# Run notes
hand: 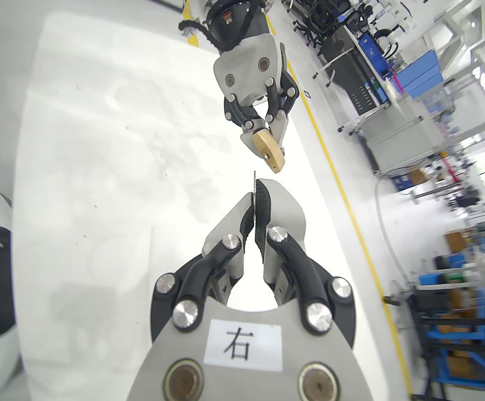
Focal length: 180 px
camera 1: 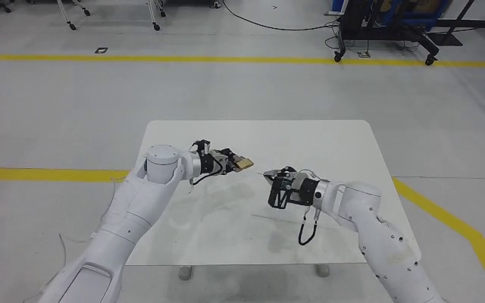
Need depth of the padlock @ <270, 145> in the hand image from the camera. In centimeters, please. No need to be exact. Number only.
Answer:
20
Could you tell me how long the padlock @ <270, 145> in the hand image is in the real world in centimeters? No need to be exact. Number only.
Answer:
5
